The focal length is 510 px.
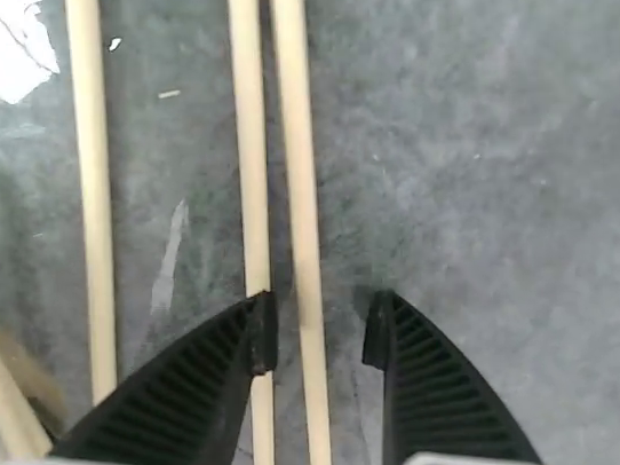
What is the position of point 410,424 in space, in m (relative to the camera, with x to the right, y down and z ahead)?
(0.017, 0.032, 0.087)

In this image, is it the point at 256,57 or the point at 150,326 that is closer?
the point at 256,57

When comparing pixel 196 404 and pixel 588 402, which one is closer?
pixel 196 404

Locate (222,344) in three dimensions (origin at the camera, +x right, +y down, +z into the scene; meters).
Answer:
(-0.018, 0.023, 0.105)

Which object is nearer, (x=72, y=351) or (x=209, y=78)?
(x=209, y=78)

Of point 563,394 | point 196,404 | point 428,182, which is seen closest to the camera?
point 196,404

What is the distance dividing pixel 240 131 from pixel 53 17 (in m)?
0.042

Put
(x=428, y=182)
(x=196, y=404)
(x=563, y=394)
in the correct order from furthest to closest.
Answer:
(x=563, y=394), (x=428, y=182), (x=196, y=404)

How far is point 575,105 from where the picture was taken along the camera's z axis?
107 millimetres

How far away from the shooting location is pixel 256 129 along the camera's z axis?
0.353ft

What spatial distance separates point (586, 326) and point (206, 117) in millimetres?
102

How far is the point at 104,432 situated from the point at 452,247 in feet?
0.262

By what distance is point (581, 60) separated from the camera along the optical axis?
10.4 cm

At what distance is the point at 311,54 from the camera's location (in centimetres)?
10.4

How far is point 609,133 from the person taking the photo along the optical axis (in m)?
0.109

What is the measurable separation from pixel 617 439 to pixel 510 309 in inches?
2.07

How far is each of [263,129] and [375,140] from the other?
24 mm

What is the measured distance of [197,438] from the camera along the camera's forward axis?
8.6cm

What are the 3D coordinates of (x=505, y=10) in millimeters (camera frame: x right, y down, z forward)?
(38, -43, 101)

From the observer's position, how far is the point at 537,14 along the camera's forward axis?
101mm

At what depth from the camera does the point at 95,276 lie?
11.9 centimetres

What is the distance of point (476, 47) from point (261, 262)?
64mm

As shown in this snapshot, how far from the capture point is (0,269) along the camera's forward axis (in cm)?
12.1
